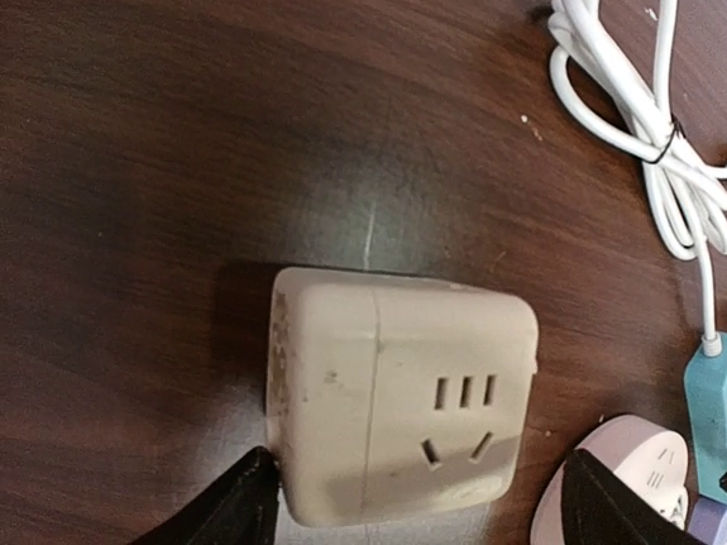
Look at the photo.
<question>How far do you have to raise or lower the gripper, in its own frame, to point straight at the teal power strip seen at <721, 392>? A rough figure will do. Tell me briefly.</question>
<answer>Shift 0.07 metres down.</answer>
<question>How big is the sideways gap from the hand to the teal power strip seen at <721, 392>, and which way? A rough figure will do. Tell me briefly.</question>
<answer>It comes to 0.18 metres right.</answer>
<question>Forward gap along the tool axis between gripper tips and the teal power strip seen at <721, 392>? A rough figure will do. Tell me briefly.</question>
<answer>0.09 metres.</answer>
